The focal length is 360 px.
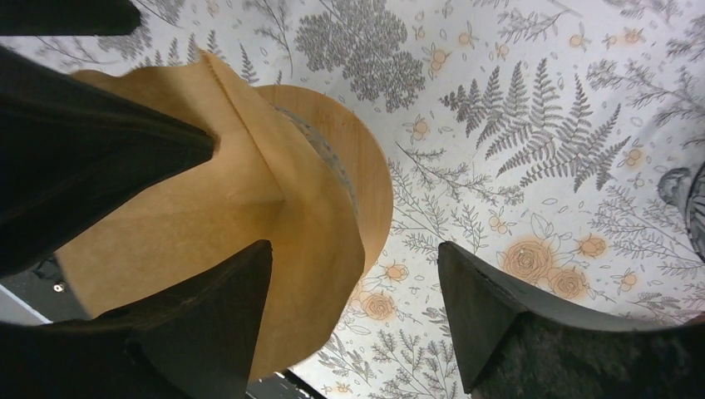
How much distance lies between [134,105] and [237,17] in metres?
0.255

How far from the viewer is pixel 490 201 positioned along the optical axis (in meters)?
0.316

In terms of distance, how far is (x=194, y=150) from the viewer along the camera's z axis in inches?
5.08

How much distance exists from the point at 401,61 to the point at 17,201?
277 millimetres

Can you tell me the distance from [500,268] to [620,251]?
4.03 inches

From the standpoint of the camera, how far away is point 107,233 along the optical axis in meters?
0.138

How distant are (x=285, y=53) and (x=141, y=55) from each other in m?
0.138

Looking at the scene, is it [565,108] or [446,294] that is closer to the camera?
[446,294]

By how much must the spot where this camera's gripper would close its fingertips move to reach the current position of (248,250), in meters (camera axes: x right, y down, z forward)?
(-0.038, -0.002, -0.021)

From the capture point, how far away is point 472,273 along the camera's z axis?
10.6 cm

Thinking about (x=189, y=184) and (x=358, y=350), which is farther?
(x=358, y=350)

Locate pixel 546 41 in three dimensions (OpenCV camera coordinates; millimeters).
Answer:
(155, -132, 290)

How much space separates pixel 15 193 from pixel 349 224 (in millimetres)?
86

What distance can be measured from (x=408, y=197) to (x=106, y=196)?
0.799ft

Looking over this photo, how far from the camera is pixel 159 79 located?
11.5 cm

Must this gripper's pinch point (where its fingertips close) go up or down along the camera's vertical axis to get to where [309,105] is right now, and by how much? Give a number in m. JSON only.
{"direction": "up", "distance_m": 0.068}

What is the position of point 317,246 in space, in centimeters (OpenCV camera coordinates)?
(-1.3, 1.4, 12.0)

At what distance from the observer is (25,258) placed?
10.1 cm

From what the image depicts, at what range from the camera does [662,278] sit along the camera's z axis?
12.19 inches

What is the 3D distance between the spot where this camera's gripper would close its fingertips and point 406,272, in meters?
0.198

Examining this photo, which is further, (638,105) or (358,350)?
(358,350)

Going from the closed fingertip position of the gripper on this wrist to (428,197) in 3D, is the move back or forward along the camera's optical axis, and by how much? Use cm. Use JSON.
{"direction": "forward", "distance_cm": 17.3}

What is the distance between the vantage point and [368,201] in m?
0.184

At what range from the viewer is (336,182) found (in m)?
0.108

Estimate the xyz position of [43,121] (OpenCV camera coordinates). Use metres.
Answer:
(-0.070, -0.018, 0.080)
